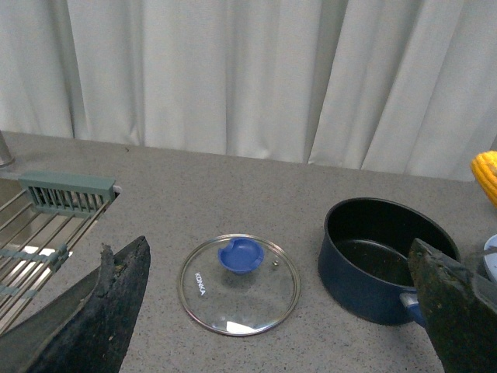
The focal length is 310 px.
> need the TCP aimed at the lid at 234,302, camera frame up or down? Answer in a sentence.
Move down in the image.
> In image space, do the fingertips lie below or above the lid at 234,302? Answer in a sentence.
The fingertips appear above the lid at 234,302 in the shot.
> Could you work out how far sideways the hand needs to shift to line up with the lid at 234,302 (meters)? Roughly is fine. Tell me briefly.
About 0.03 m to the left, I think.
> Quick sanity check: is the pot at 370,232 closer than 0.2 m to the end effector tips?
No.
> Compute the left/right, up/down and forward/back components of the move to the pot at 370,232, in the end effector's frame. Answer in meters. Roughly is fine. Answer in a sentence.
Move the gripper 0.19 m to the right, 0.24 m down and 0.32 m forward.
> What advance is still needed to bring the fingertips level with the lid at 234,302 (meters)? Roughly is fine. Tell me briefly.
0.20 m in the pointing direction.
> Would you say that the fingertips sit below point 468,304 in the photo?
No.
